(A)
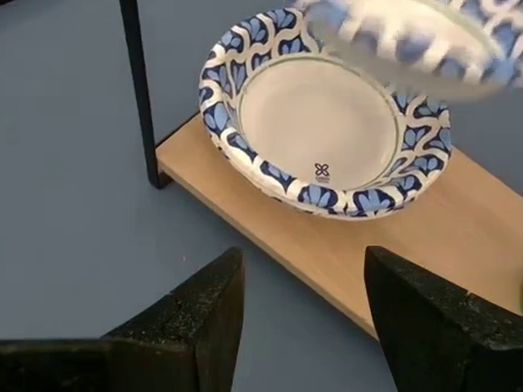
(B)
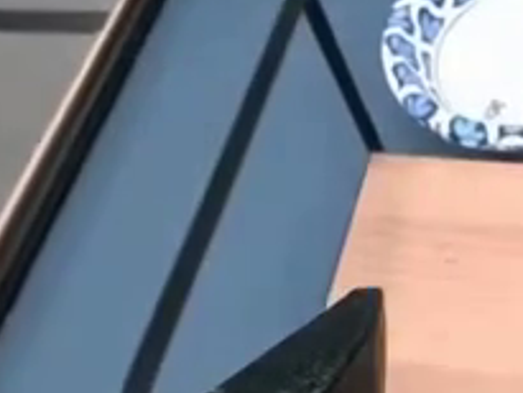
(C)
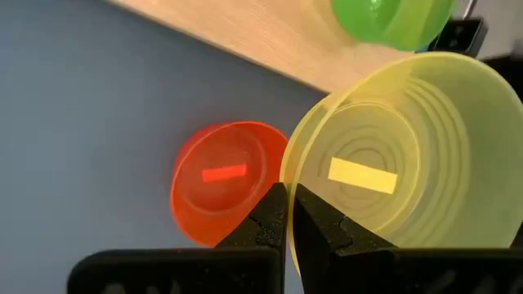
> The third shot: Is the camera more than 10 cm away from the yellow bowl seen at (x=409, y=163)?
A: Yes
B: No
A
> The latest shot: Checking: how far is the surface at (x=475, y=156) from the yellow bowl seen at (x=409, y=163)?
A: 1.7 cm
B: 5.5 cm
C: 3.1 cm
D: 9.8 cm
C
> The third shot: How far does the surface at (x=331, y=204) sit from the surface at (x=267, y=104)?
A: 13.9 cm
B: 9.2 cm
A
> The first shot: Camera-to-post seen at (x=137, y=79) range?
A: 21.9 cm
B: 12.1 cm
A
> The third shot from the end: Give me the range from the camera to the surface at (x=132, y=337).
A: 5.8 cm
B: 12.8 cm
A
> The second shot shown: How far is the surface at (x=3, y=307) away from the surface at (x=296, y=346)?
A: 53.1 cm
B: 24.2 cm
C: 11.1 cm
A
